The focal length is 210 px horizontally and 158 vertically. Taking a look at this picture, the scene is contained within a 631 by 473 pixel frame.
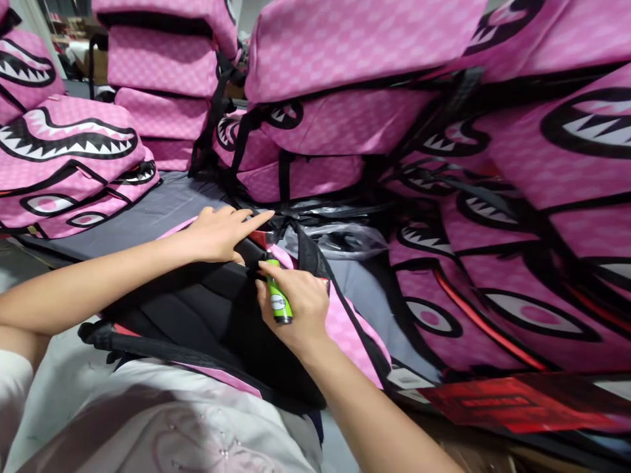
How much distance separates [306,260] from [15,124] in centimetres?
78.6

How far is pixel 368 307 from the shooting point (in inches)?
23.40

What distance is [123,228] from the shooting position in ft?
1.36

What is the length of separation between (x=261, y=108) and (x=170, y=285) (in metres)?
0.57

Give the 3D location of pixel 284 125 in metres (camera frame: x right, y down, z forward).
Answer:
(-0.060, -0.334, 0.514)

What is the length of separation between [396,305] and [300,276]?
401 millimetres

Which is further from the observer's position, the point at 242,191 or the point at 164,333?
the point at 242,191

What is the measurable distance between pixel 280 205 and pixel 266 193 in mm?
64

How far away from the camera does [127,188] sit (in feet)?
1.39

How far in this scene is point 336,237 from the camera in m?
0.75

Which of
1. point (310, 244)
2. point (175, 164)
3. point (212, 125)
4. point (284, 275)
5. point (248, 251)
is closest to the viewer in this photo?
point (284, 275)

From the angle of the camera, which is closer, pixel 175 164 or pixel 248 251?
pixel 248 251

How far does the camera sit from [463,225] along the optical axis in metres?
0.63

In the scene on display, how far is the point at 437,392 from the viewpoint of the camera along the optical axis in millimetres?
530

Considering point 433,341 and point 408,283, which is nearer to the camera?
point 433,341

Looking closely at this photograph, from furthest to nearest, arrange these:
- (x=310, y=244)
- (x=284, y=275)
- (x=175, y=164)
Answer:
1. (x=175, y=164)
2. (x=310, y=244)
3. (x=284, y=275)

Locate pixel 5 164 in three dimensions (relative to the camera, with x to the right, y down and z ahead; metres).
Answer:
(-0.614, -0.221, 0.195)

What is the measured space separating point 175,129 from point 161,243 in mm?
633

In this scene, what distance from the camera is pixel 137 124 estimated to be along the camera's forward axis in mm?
471

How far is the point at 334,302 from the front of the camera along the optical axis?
0.35 meters

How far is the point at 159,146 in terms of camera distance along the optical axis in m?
0.57

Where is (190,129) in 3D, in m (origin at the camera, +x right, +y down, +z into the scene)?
(-0.347, -0.458, 0.575)

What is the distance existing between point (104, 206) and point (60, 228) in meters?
0.13
